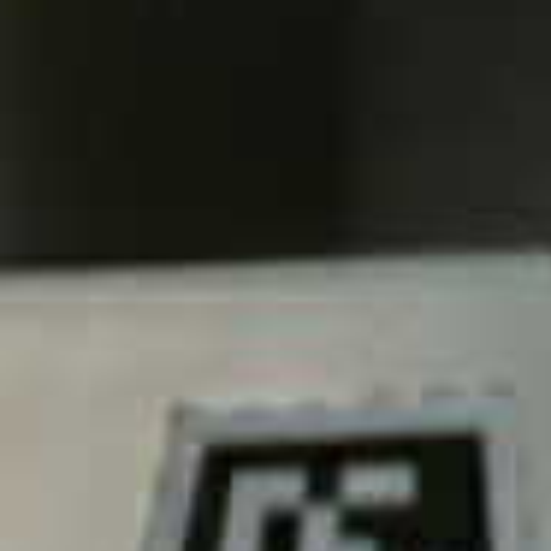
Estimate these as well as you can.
Prompt: Work out how far the spot at pixel (x=281, y=44) is from the camera's viewpoint. Reply in plain English.
Response: 118 millimeters from the camera.

Prompt: Work out how far the spot at pixel (x=293, y=115) is from the camera's viewpoint. Reply in plain English.
Response: 120 millimeters from the camera.

Prompt: Work out how far the spot at pixel (x=162, y=56) is from the camera's viewpoint. Reply in plain English.
Response: 121 millimeters from the camera.

